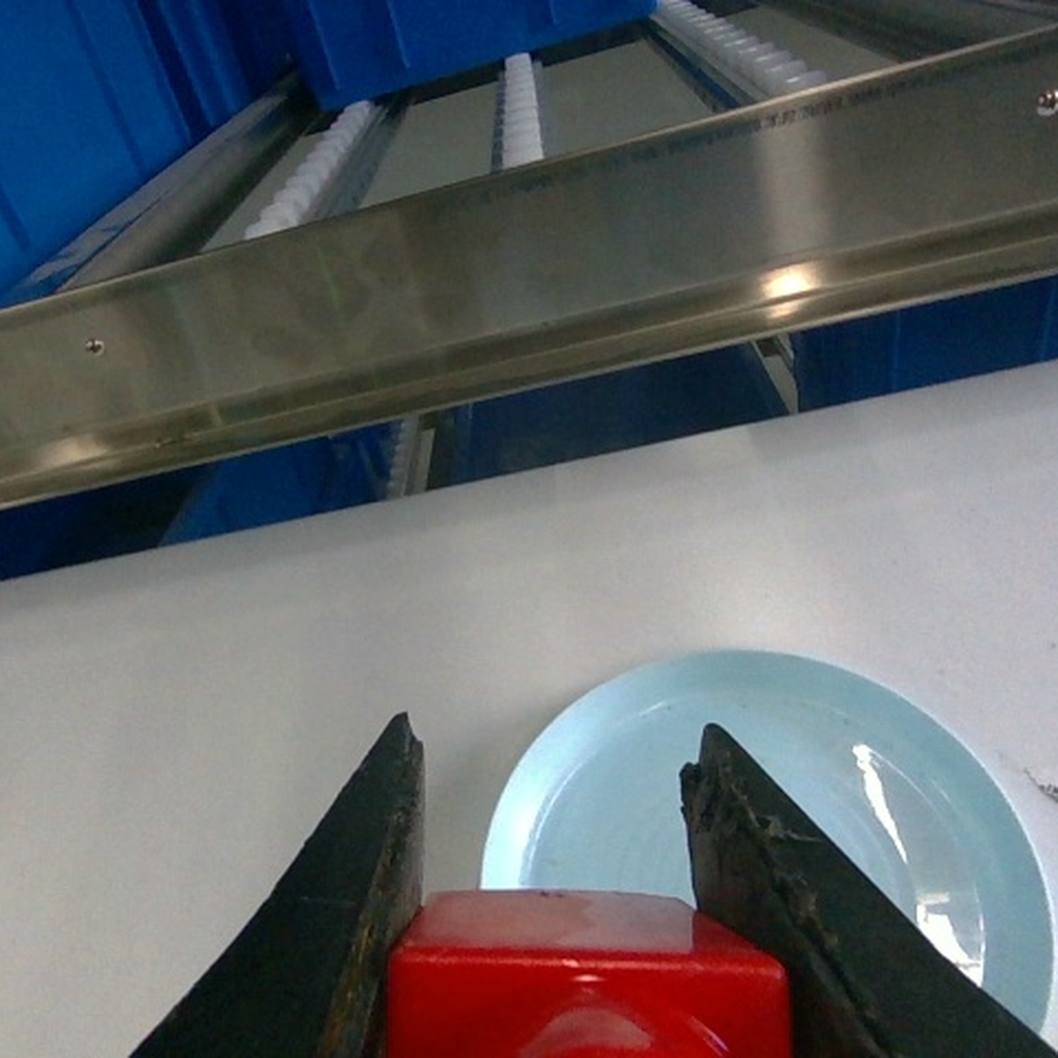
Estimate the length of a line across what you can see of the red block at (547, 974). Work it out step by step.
Actual size ≈ 3.3 cm
Edges: (389, 974), (785, 974)
Size in pixels = 785 − 389 = 396 px
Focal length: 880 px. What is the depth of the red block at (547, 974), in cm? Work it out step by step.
Depth = focal length × actual size ÷ size in pixels = 880 × 3.3 ÷ 396 = 7.3 cm
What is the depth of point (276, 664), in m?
0.45
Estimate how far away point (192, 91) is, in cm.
74.8
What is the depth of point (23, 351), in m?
0.41
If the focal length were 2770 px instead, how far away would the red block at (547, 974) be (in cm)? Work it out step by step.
Depth = focal length × actual size ÷ size in pixels = 2770 × 3.3 ÷ 396 = 23.1 cm
